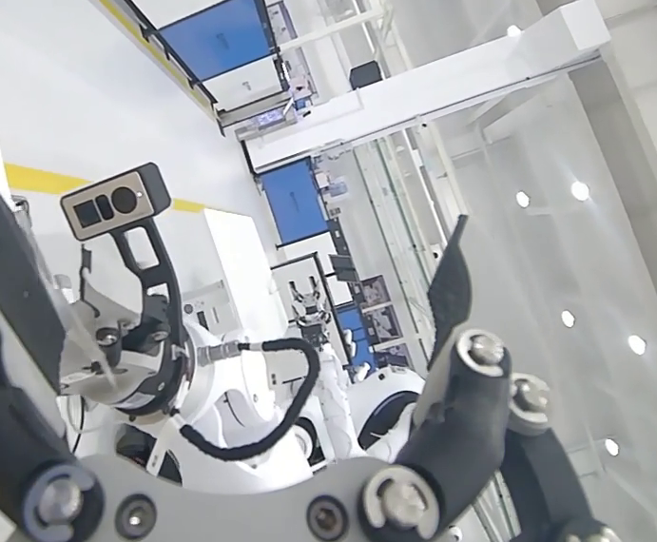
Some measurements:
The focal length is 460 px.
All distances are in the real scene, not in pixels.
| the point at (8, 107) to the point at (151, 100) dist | 2.00 m |
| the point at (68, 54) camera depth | 2.04 m |
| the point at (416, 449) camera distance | 0.08 m |
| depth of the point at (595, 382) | 6.69 m |
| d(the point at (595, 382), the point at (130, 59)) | 6.73 m |
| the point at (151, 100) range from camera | 3.30 m |
